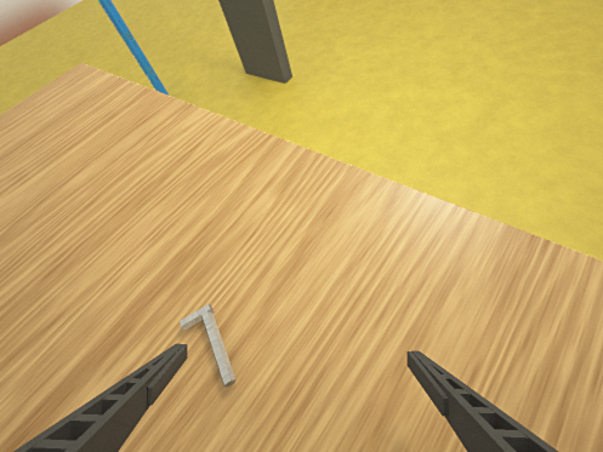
I'm wondering how far the hex key at pixel column 212, row 341 is from the spot at pixel column 180, row 230.
approx. 11cm
If I'm looking through this camera, how far away is the spot at pixel column 84, row 251?
approx. 28cm
the camera and the hex key at pixel column 212, row 341 less than 15cm apart?
no
For the spot at pixel column 447, row 36 and the spot at pixel column 580, row 98, how much farther from the camera is the first?
approx. 36cm
Depth-wise, the spot at pixel column 140, row 172 or the spot at pixel column 148, row 274: which comes first?
the spot at pixel column 148, row 274
Compute the depth of the spot at pixel column 180, row 230 in camera coordinates.
approx. 27cm
I'm wondering how far the spot at pixel column 148, row 274 is from the spot at pixel column 140, row 172.
approx. 13cm
please estimate depth for the spot at pixel column 80, row 345
approx. 23cm
